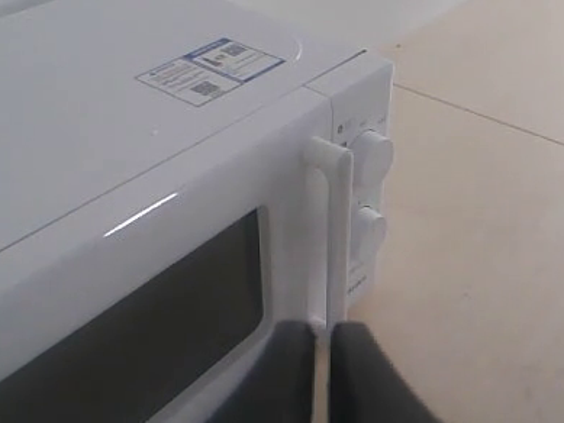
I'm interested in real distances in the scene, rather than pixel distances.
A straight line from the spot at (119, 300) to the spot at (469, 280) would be 0.407 m long.
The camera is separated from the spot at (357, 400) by 0.086 m.
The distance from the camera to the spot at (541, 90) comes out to 0.992 m.
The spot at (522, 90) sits 0.995 m from the camera.
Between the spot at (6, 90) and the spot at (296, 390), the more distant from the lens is the spot at (6, 90).
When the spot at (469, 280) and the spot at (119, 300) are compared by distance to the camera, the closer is the spot at (119, 300).
